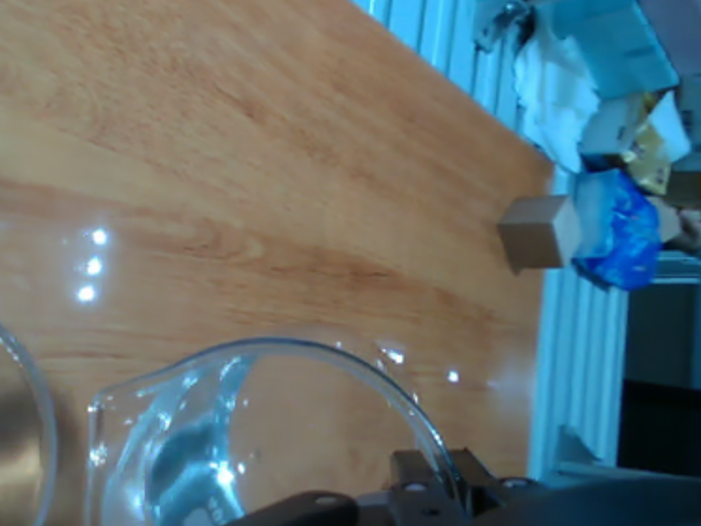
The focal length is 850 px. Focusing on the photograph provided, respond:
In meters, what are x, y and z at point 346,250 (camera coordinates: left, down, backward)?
(0.003, -0.008, -0.578)

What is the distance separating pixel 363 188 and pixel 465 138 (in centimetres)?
16.0

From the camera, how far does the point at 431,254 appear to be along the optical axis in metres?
0.669

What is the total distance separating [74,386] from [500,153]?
0.487m

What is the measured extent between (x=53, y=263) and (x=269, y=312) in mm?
157

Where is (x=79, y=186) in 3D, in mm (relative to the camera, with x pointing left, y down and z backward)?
(129, -36, -397)

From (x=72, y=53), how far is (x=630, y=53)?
0.595 meters

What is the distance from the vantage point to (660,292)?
219.0 centimetres

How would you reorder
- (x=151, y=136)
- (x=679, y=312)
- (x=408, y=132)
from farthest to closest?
(x=679, y=312) > (x=408, y=132) > (x=151, y=136)

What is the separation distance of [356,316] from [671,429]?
4.624 feet

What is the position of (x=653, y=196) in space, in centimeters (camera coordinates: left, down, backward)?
(-34.3, -7.6, -99.8)

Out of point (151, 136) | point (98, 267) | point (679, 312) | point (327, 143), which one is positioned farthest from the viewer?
point (679, 312)

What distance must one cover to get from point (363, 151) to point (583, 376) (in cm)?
46.7

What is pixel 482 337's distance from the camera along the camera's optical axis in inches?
29.19

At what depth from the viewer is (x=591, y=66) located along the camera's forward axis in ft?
2.816

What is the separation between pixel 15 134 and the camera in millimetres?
370

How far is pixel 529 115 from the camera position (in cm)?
82.0

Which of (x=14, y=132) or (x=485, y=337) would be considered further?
(x=485, y=337)

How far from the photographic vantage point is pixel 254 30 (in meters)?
0.501

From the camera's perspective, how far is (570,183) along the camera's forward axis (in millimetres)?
905

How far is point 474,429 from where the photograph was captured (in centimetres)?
72.7

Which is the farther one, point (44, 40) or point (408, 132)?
point (408, 132)

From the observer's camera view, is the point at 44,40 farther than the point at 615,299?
No
